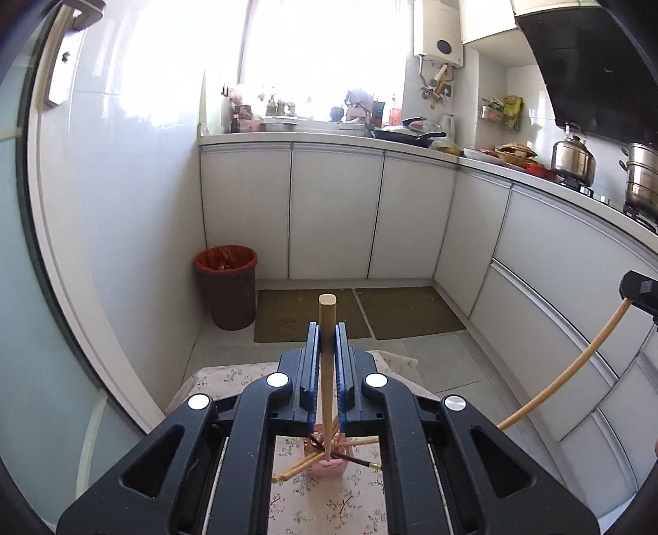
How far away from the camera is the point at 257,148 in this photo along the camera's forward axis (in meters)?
0.941

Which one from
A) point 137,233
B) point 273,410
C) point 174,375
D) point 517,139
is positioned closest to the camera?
point 273,410

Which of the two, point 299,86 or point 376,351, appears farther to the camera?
point 299,86

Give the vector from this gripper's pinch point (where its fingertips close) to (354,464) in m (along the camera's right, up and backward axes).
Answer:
(0.047, -0.322, -0.231)

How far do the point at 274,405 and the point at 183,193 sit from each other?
957 millimetres

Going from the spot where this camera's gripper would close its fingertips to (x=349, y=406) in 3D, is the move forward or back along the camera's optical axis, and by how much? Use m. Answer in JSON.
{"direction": "back", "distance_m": 0.063}

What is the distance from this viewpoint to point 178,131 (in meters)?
0.664

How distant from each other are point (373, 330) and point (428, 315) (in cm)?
32.9

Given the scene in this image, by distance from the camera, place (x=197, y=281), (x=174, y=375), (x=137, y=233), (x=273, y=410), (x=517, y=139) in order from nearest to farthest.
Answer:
(x=273, y=410)
(x=137, y=233)
(x=174, y=375)
(x=197, y=281)
(x=517, y=139)

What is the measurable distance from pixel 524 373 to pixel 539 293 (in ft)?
0.999

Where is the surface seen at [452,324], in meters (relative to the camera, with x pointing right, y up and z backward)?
(0.616, -0.279, -1.145)

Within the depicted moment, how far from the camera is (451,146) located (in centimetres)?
128.1

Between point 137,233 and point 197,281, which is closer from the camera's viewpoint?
point 137,233

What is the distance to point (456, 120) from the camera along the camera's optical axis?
1.371 meters

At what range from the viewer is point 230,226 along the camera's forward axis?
108.8cm

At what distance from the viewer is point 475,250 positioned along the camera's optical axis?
3.323 feet

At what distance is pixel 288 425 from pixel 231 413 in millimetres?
18

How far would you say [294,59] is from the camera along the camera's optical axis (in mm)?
1259

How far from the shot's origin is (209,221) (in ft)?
3.475

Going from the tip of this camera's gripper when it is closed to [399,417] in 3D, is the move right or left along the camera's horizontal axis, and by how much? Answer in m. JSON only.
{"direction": "right", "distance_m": 0.020}

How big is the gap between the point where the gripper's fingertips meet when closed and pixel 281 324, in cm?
100.1

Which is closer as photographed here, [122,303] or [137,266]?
[122,303]

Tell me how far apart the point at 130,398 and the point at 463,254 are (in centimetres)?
131.3

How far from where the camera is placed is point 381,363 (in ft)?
1.894

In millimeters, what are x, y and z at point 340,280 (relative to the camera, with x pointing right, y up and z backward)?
(58, -57, -1334)

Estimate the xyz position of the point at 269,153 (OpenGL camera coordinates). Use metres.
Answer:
(-0.246, 0.481, -0.959)

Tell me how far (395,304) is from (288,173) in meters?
0.829
